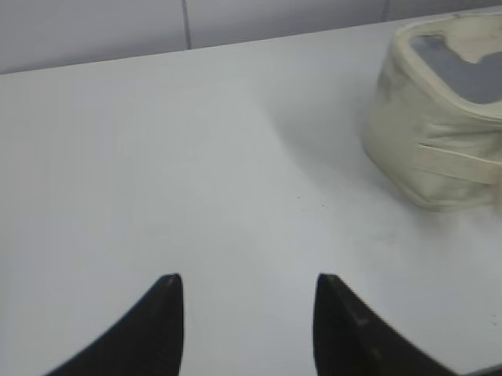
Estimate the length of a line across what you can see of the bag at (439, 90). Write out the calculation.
True size ≈ 19.0 cm
Edge pixels: (439, 20), (439, 209)
Apparent size = 209 − 20 = 189 px
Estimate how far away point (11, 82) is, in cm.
62.9
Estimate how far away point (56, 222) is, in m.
0.450
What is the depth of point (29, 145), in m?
0.535
